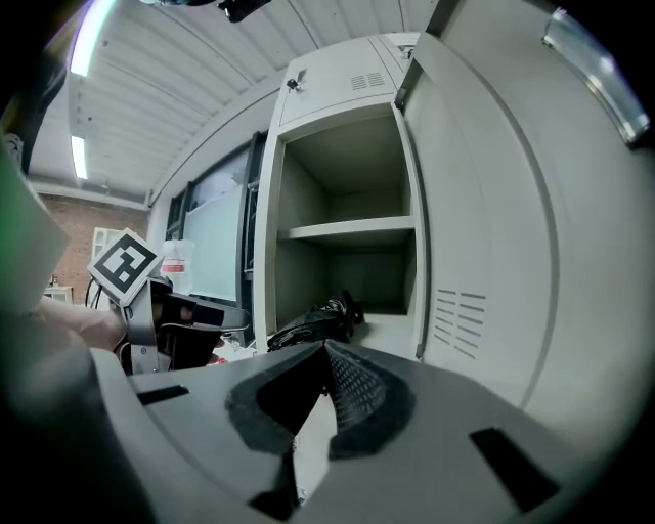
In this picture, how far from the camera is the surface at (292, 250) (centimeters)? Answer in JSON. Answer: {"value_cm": 36.0}
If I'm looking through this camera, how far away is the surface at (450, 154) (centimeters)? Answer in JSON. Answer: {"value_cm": 11.6}
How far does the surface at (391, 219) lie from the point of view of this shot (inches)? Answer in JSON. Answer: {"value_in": 9.1}
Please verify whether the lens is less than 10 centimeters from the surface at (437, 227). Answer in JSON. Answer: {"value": false}
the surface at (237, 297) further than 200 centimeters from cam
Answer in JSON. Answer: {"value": false}
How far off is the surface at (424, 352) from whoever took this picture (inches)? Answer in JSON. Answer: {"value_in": 6.5}
